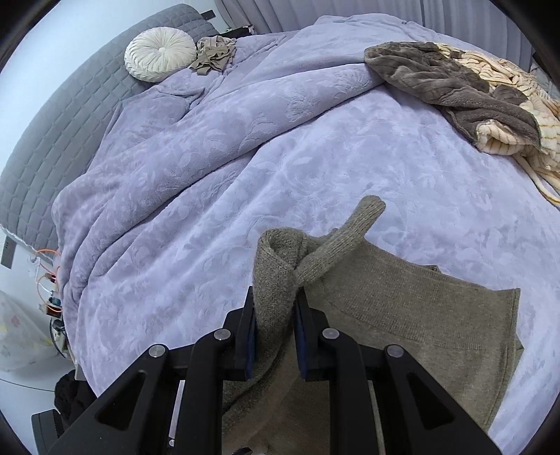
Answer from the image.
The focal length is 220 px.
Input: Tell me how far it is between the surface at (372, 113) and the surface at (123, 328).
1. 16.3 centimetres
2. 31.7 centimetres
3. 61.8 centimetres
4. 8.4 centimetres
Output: 3
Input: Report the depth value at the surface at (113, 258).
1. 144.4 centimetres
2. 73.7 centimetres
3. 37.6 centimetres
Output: 3
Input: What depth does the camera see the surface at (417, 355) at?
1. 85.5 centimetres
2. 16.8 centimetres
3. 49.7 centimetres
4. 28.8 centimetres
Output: 2
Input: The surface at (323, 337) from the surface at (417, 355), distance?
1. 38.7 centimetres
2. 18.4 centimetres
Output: 2
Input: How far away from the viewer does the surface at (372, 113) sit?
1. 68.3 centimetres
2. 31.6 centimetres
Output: 2
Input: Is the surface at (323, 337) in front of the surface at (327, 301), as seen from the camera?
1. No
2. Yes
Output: 2
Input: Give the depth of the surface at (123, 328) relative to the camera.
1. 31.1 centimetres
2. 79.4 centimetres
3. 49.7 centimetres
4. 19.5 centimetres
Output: 1
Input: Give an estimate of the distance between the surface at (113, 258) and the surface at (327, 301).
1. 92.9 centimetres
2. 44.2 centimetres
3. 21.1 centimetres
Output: 2
